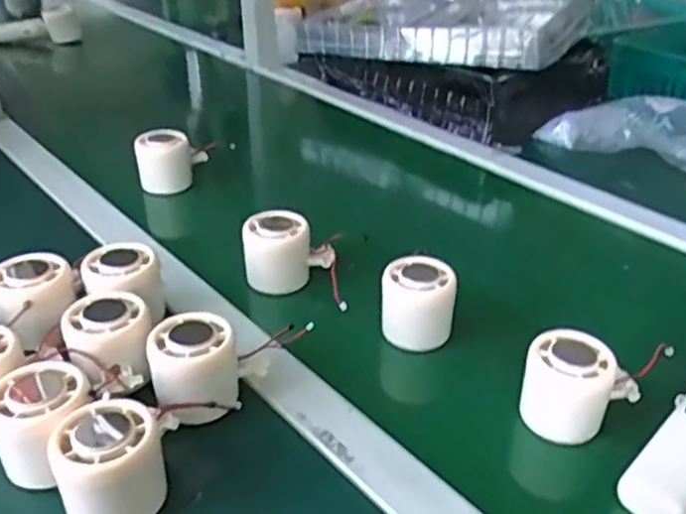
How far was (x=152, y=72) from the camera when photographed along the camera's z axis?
150.0cm

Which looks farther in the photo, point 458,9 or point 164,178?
point 458,9

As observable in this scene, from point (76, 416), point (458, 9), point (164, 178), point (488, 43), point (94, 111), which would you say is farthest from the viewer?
point (94, 111)

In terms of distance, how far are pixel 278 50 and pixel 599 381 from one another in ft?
3.282

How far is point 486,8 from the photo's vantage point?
3.701 ft

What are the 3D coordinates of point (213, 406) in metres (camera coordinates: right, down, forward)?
(-0.084, 0.098, 0.458)

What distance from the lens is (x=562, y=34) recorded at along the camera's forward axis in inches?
35.89

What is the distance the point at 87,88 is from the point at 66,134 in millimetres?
128

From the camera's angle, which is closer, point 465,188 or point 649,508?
point 649,508

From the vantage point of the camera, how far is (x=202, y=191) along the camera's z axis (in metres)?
0.776

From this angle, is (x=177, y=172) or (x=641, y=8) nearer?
(x=177, y=172)

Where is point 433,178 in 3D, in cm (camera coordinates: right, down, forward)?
(13.2, -11.5, 100.7)

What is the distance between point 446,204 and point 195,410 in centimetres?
63.0

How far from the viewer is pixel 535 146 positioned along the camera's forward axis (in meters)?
0.899

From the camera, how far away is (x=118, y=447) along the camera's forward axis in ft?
1.224

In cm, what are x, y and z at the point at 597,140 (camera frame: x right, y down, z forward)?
(34.1, -15.6, 91.2)

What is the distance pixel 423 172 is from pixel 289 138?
32.1 cm

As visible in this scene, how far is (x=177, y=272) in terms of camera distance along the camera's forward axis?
1.936ft

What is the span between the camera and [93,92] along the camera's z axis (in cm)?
146.3

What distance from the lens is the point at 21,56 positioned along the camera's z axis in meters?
1.296

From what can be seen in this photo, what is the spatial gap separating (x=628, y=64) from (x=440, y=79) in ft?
1.308

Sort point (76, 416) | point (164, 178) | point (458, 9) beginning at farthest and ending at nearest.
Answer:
point (458, 9) > point (164, 178) > point (76, 416)

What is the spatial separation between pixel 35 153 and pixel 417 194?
0.507 meters
